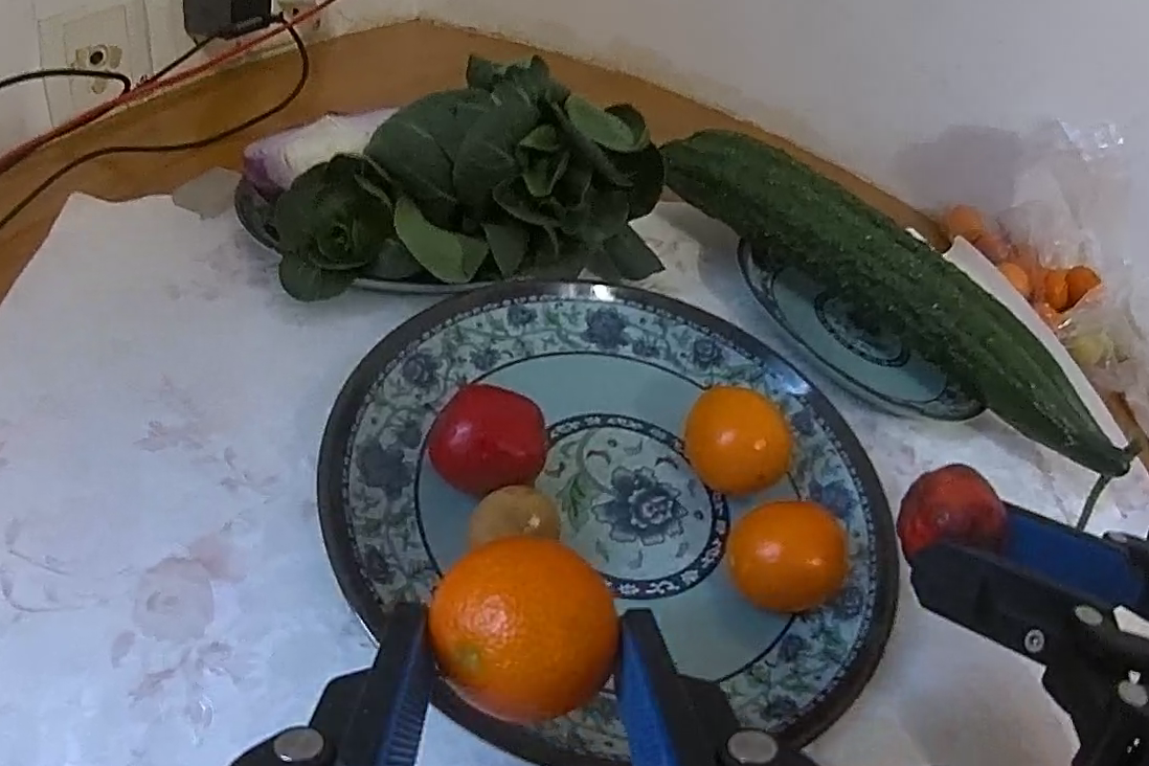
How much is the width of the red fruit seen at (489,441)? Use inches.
1.2 inches.
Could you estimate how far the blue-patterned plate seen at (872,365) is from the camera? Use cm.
26.3 centimeters.
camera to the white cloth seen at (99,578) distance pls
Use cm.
15.0 centimeters.
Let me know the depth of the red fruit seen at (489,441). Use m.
0.164 meters.
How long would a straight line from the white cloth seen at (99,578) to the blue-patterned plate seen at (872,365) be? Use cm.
31.3 centimeters.
